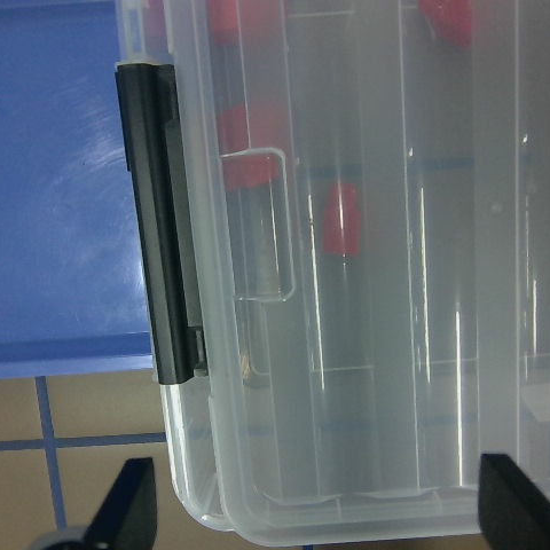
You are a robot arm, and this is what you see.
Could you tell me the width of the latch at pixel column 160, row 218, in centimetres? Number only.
2.8
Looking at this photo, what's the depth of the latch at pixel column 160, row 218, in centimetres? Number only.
28.6
